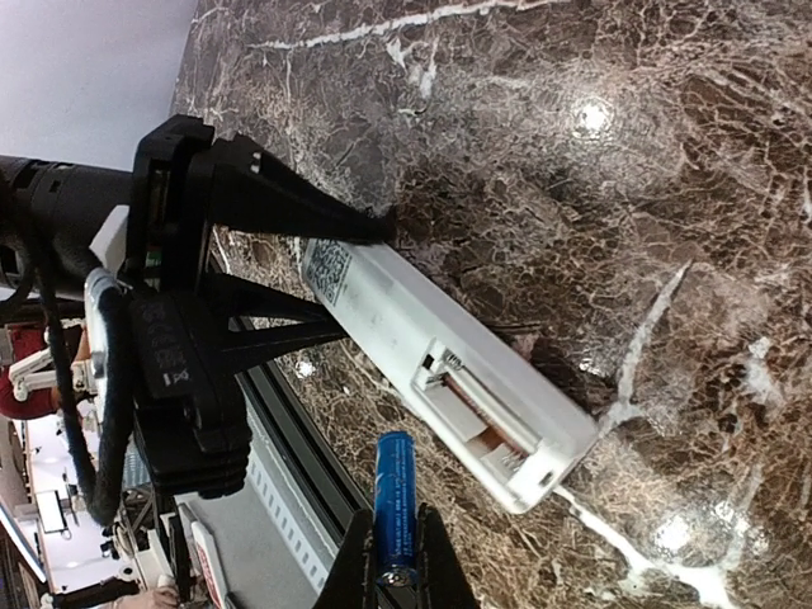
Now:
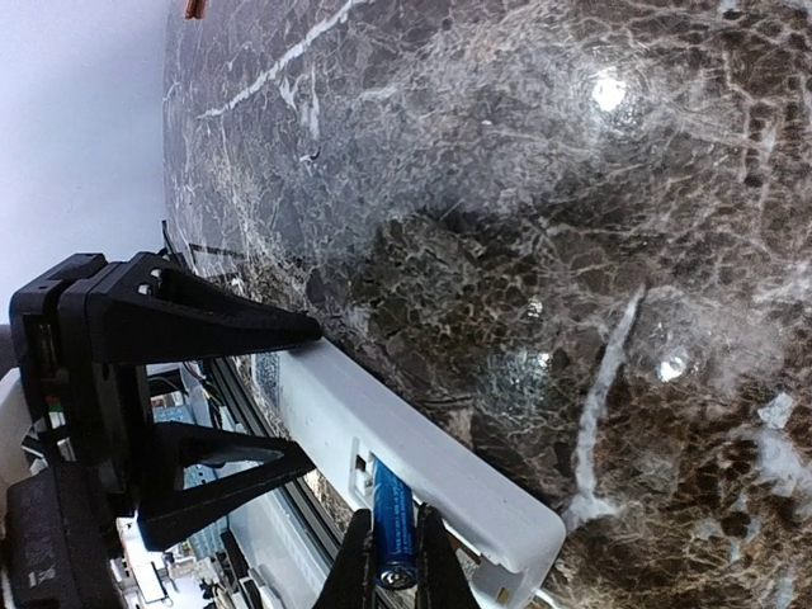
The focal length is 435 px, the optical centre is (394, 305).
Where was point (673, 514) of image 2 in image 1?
[686, 415]
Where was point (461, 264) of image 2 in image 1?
[556, 224]
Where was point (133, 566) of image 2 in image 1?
[37, 492]
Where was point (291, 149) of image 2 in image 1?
[388, 99]
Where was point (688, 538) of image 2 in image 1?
[694, 434]
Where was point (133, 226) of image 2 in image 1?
[127, 139]
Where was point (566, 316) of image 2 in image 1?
[634, 272]
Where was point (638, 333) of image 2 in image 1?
[682, 289]
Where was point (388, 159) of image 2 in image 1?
[506, 133]
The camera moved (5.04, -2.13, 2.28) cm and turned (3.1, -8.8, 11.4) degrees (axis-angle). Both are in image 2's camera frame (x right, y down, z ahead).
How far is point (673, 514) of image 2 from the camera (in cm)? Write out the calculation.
Match in image 1: (686, 415)
Lens distortion: too large to triangulate
Depth by eye ≈ 6.4 cm
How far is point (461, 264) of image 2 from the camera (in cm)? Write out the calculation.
Match in image 1: (556, 224)
Lens distortion: too large to triangulate
Depth by eye ≈ 10.1 cm
